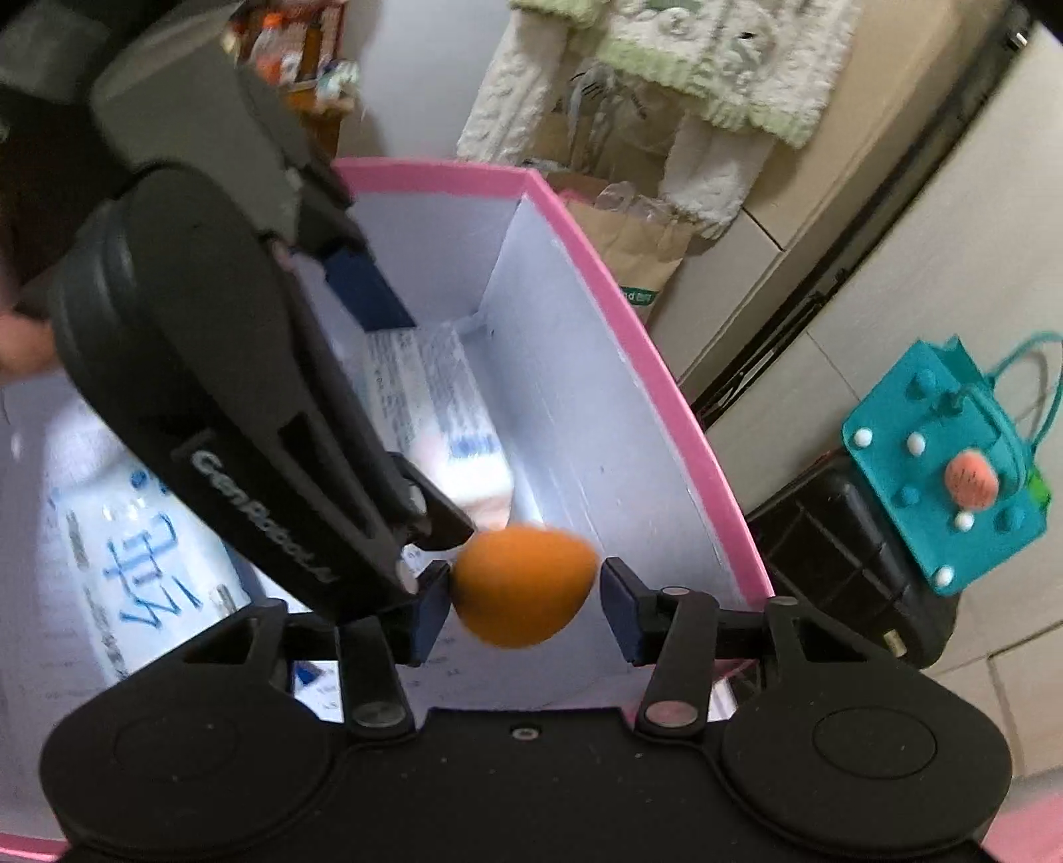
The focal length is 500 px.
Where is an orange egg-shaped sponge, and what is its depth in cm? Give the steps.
Position in the image: (522, 579)
Endpoints: (452, 576), (586, 597)
Size in the image = √((586 - 452)² + (597 - 576)²) = 136 px
True size ≈ 4.2 cm
Distance = focal length × true size / size in the image = 500 × 4.2 / 136 = 15.4 cm
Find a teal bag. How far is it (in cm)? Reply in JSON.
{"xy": [935, 409], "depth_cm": 43.3}
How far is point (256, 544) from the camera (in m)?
0.071
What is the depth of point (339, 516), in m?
0.079
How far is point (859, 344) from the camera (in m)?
0.648
